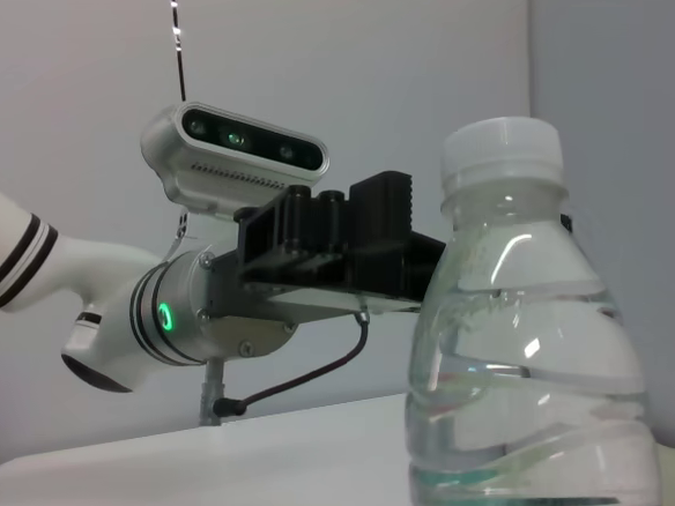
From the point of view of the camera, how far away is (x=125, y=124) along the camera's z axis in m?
0.720

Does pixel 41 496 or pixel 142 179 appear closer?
pixel 41 496

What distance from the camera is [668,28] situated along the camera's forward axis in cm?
59.6

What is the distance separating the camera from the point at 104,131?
0.717 metres

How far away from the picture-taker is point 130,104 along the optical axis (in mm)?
719

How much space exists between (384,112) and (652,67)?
0.275 metres

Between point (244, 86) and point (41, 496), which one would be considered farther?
point (244, 86)

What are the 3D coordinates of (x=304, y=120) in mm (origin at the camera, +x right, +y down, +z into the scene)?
(-35, -143, 759)

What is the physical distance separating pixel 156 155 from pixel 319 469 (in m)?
0.383

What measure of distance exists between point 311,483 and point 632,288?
1.185 feet

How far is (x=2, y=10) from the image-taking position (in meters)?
0.682

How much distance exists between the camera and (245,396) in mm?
786

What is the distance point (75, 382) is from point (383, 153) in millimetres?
405

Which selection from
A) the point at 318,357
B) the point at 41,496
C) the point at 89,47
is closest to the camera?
the point at 41,496

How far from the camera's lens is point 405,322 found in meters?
0.818

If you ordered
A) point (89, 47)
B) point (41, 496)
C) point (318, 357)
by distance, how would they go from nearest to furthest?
point (41, 496)
point (89, 47)
point (318, 357)

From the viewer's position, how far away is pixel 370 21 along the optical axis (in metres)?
0.758

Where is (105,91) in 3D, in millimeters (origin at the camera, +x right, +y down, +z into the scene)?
(-231, -161, 712)

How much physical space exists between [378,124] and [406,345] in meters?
0.260

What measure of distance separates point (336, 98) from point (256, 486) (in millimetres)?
408

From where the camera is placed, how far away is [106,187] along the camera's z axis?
0.725m

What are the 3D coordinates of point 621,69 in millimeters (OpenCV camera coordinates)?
(266, -172, 659)

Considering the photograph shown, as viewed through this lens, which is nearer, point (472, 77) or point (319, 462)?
point (319, 462)
